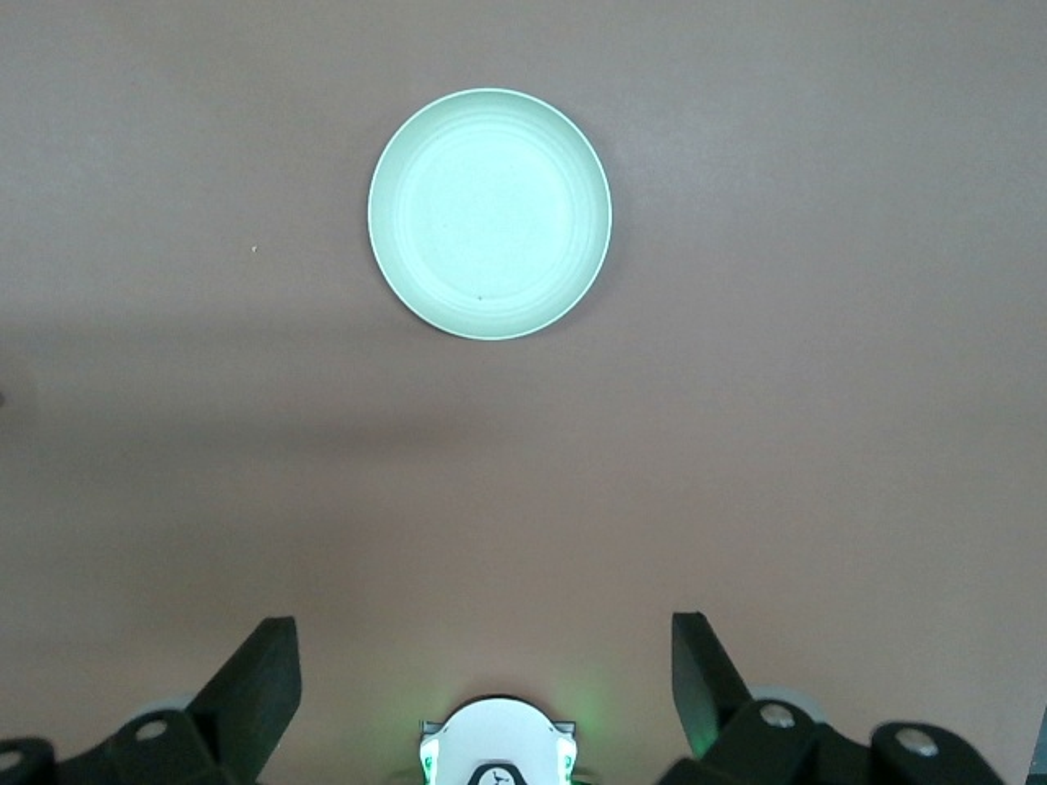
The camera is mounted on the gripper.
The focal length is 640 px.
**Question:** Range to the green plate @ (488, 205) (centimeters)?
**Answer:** Maybe 60.2 centimeters.

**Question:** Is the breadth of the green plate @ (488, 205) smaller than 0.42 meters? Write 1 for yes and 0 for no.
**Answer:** 1

